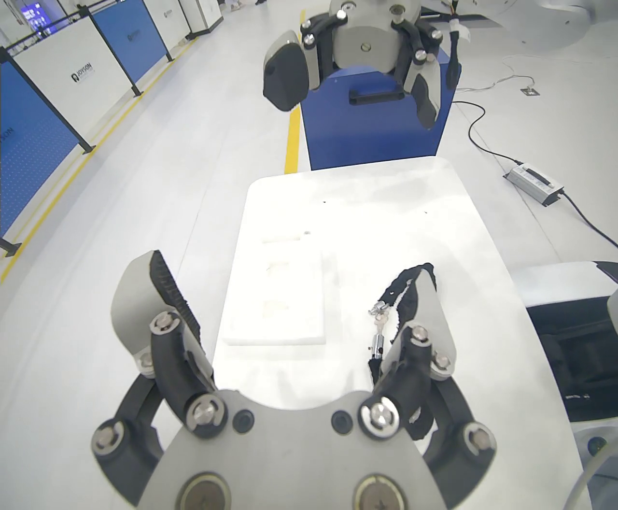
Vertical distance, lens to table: 17.8 inches
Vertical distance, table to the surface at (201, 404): 15.2 inches
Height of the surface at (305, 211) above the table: 0.0 inches
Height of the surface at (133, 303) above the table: 15.3 inches
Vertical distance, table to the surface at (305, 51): 15.6 inches
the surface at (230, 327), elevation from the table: 1.4 inches
